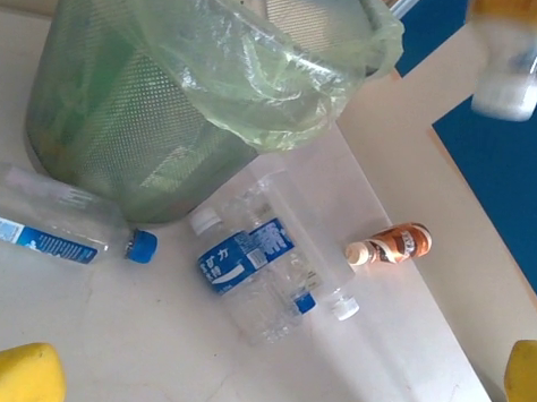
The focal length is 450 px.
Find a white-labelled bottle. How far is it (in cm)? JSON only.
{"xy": [15, 205], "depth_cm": 35.7}
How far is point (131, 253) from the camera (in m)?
0.419
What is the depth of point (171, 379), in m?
0.410
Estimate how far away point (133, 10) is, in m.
0.274
